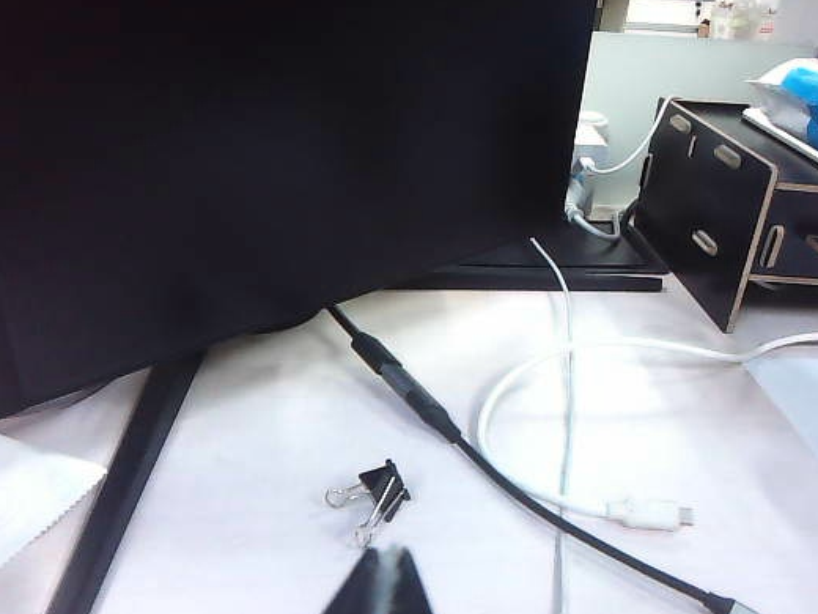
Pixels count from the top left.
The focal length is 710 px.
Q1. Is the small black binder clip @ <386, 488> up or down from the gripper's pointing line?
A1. down

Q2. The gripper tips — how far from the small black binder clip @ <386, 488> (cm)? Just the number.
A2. 22.6

